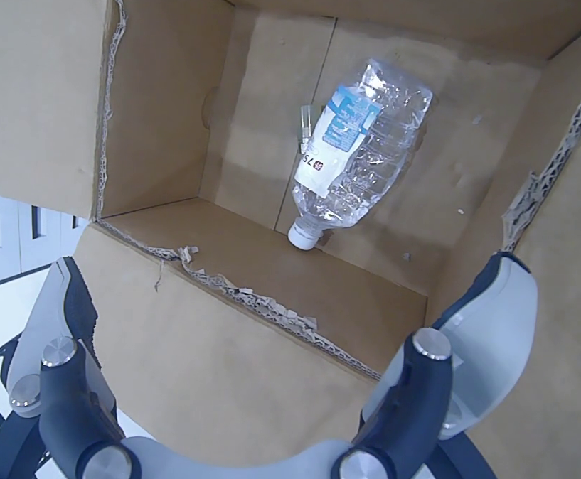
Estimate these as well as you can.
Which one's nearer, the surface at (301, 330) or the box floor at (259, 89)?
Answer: the surface at (301, 330)
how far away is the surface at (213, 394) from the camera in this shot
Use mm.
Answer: 243 mm
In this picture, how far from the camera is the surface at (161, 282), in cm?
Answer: 26.9 cm
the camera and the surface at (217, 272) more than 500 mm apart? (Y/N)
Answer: N
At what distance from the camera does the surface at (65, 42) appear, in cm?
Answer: 23.6 cm
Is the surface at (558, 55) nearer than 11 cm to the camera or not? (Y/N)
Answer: N
